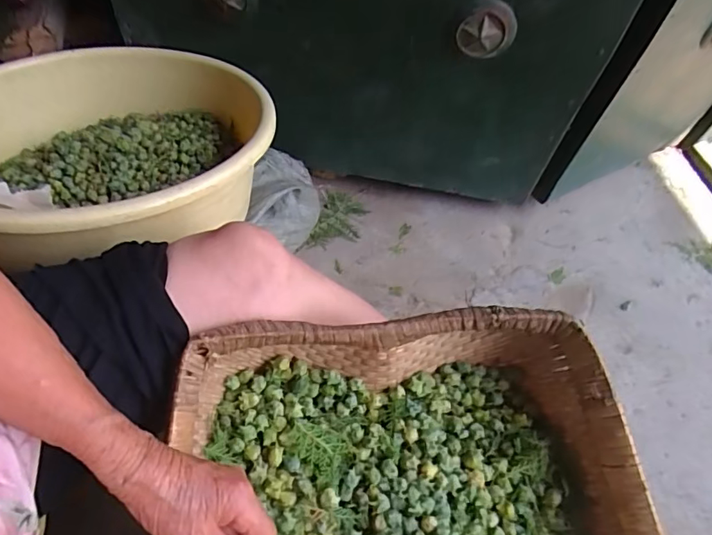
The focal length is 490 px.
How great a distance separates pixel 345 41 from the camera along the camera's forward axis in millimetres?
749

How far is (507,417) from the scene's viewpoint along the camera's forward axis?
0.503m

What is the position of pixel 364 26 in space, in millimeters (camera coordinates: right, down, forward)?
(10, -361, 727)

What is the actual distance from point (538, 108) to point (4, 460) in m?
0.765

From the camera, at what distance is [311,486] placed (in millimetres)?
442

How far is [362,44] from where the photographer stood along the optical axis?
0.738m

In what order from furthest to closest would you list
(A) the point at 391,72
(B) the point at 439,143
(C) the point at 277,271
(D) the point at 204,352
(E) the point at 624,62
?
(B) the point at 439,143, (A) the point at 391,72, (E) the point at 624,62, (C) the point at 277,271, (D) the point at 204,352

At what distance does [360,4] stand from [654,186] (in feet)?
2.319

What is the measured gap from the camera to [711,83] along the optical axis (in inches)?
35.13

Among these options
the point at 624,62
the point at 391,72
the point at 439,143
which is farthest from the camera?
the point at 439,143

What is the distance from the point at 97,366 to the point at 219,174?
23.7cm

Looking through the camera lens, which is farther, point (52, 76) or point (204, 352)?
point (52, 76)

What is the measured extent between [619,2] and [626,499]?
54.7 centimetres

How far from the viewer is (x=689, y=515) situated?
70.3cm

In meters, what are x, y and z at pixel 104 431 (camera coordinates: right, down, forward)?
(-0.166, 0.107, 0.314)

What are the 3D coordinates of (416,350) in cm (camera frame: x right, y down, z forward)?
(5.7, 8.1, 49.7)

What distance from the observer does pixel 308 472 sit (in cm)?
44.9

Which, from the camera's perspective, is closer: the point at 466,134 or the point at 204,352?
the point at 204,352

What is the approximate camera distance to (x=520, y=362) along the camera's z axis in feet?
1.722

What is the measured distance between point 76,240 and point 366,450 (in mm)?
363

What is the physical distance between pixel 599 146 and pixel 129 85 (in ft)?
2.581

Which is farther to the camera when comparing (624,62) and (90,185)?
(624,62)

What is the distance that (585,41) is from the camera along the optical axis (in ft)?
2.161
